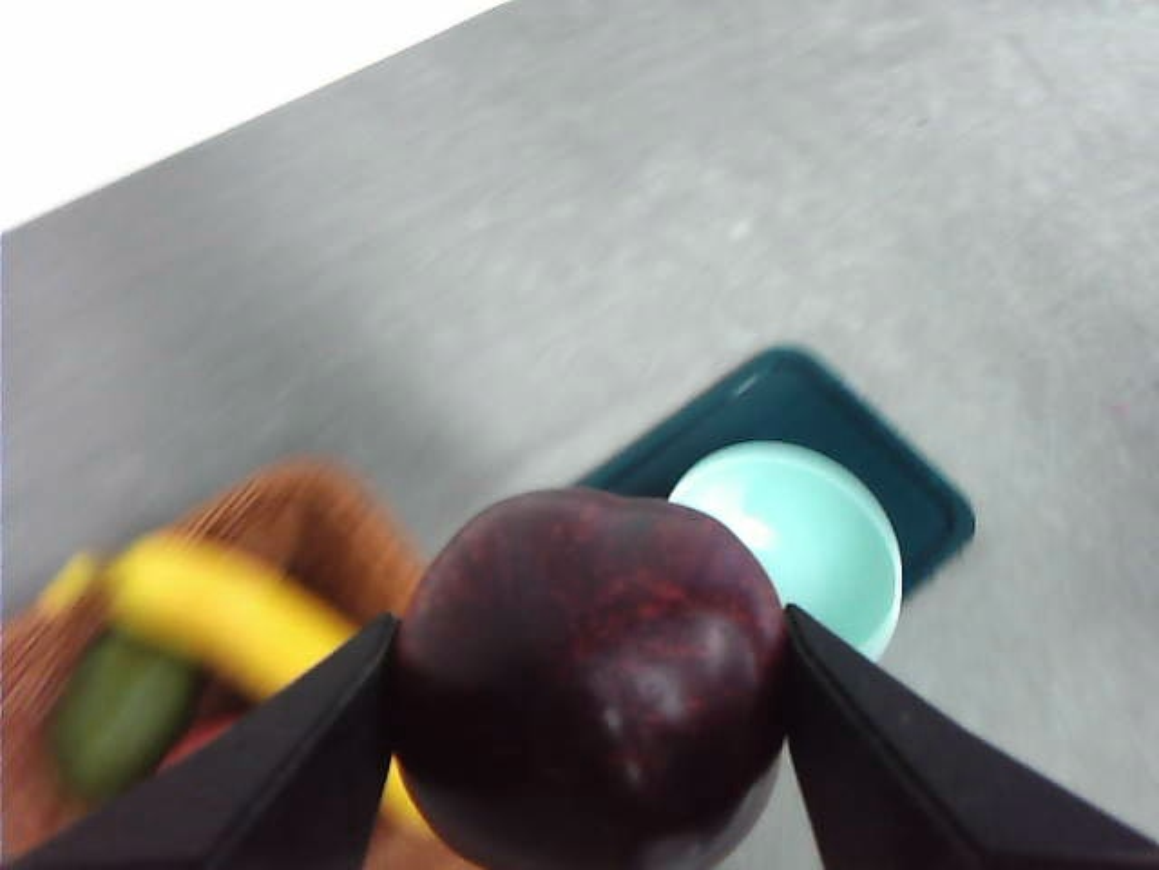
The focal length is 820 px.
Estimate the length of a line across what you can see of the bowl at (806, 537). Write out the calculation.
Physical span ≈ 11.6 cm
Edge pixels: (720, 450), (899, 611)
Span in the image = √((899 − 720)² + (611 − 450)²) = 241 px
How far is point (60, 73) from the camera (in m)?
0.466
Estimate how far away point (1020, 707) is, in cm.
43.6
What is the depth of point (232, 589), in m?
0.361
